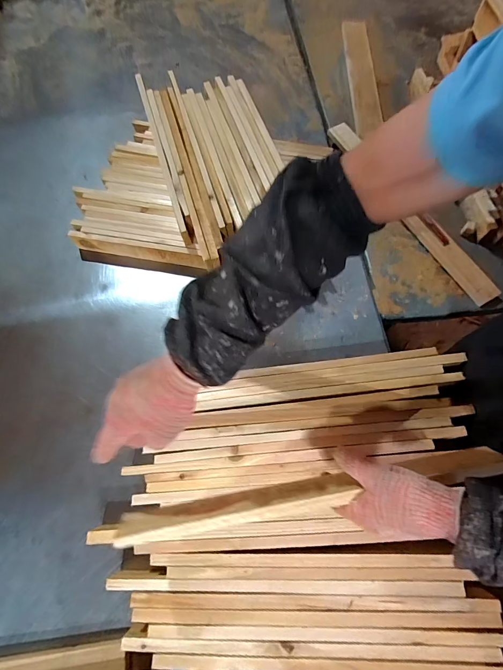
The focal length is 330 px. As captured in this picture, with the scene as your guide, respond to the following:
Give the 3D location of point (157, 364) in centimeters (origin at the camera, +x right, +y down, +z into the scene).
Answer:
(-10.1, 3.2, 35.7)

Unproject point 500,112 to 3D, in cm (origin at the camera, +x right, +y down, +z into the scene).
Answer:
(13.9, -12.5, 18.5)

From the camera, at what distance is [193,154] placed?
692mm

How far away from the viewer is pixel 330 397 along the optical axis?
0.56 metres

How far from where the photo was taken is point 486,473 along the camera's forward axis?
419mm

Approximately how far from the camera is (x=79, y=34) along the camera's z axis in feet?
3.39

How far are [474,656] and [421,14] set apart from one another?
1.57m

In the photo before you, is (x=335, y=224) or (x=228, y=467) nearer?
(x=335, y=224)

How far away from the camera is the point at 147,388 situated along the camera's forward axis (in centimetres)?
34.7

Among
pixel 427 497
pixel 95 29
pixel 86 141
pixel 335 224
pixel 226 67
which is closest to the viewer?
pixel 335 224

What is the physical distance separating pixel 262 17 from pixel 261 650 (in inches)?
58.13

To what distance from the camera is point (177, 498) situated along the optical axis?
0.51m

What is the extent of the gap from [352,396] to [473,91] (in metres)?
0.44

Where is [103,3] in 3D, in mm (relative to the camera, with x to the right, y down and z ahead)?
(-481, -1080, 1076)

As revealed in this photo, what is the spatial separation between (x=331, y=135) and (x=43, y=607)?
108.7cm

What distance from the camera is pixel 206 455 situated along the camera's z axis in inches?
20.97

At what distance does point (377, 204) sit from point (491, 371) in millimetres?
384

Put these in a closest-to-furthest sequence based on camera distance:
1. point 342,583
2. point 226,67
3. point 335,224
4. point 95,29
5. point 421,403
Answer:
point 335,224
point 342,583
point 421,403
point 226,67
point 95,29

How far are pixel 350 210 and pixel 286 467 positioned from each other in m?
0.40

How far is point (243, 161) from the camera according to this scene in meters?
0.69

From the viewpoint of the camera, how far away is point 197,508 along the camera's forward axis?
1.344 ft

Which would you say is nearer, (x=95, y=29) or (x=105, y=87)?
(x=105, y=87)

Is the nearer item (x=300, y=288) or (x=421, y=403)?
(x=300, y=288)
